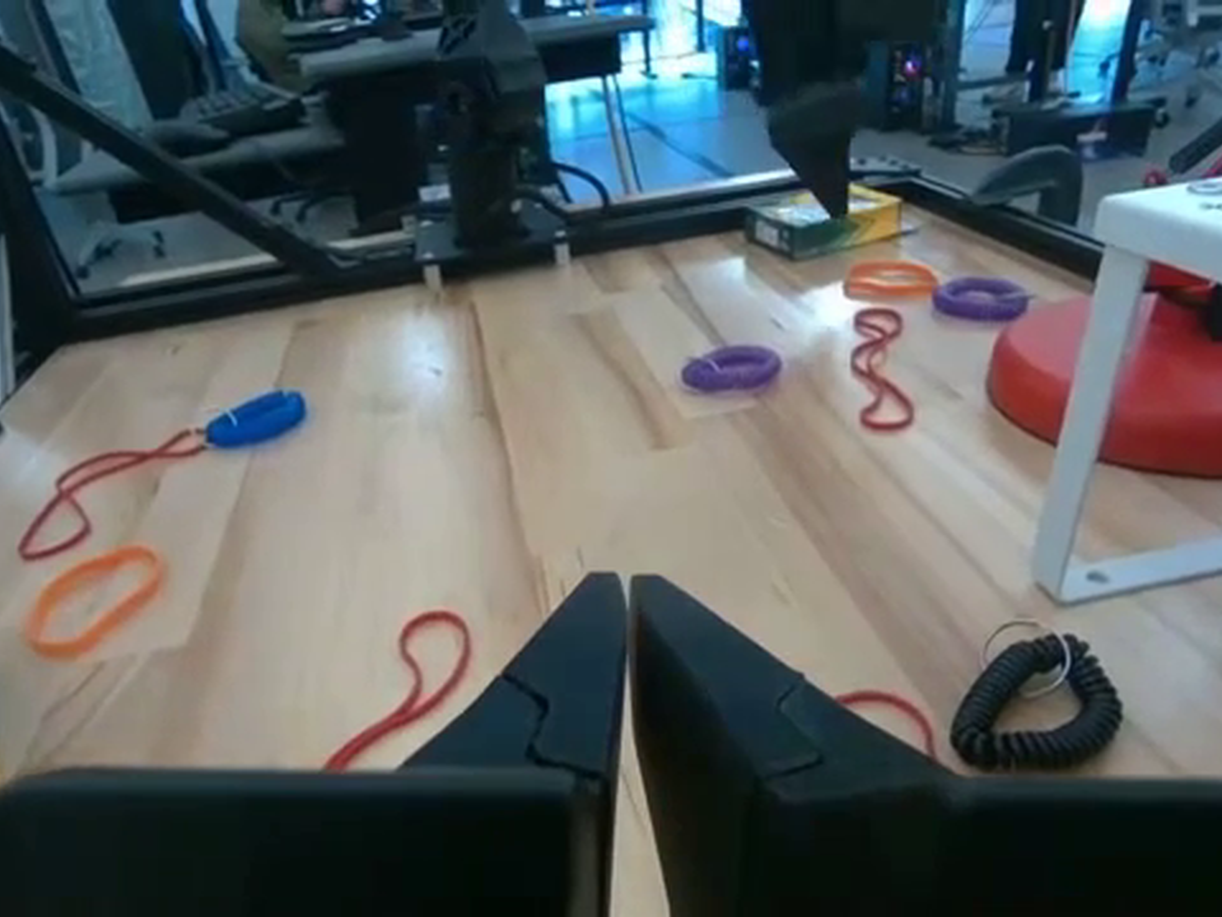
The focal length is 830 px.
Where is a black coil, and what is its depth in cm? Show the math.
Location: (1055, 750)
Opposite edges: (963, 701), (1118, 701)
Size in pixels = 1118 - 963 = 155 px
Actual size ~ 4.2 cm
Depth = focal length * actual size / size in pixels = 830 * 4.2 / 155 = 22.5 cm
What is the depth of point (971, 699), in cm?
24.3
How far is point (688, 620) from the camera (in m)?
0.09
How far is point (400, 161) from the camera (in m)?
1.10
